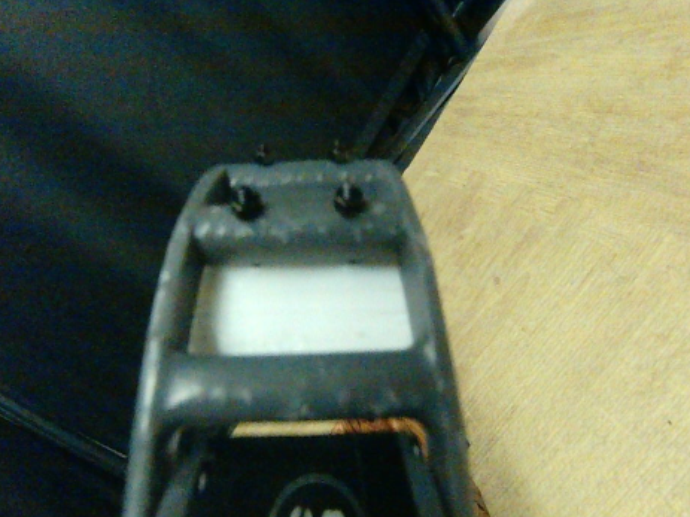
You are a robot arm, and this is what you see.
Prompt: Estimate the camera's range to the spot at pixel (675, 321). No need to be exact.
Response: around 26 centimetres

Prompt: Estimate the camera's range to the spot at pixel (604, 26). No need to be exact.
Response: around 47 centimetres

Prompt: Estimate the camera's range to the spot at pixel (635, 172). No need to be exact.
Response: around 34 centimetres

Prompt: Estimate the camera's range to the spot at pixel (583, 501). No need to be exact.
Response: around 24 centimetres

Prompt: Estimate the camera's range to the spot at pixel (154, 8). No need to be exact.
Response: around 56 centimetres

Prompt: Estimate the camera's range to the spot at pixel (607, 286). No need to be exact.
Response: around 30 centimetres

